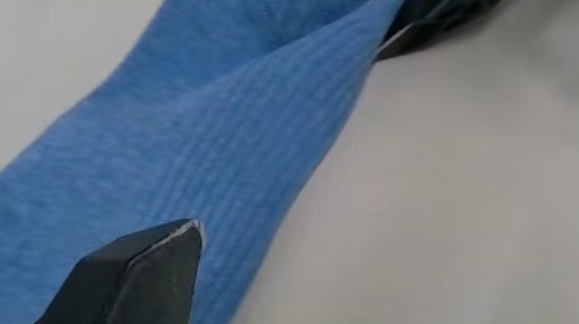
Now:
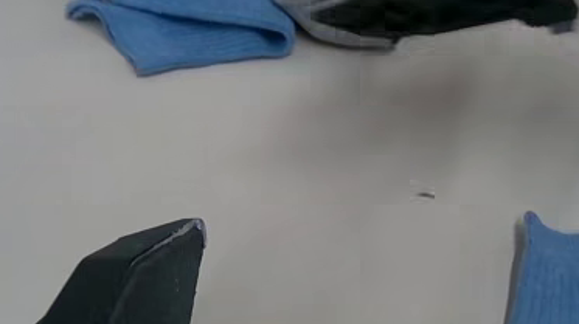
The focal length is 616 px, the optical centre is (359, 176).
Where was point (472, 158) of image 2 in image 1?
out of view
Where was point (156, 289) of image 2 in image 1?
on the gripper
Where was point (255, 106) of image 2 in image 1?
out of view
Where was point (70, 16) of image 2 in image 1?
out of view
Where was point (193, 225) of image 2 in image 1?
on the gripper
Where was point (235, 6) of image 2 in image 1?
out of view
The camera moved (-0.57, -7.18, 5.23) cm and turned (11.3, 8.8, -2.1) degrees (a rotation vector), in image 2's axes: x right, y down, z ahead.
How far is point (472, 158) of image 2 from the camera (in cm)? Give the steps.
Same point in image 1: out of view, so can't triangulate
Estimated depth ≈ 26.7 cm
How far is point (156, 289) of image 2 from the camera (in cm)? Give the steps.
Same point in image 1: it moves with the camera, so can't triangulate
Estimated depth ≈ 7.8 cm
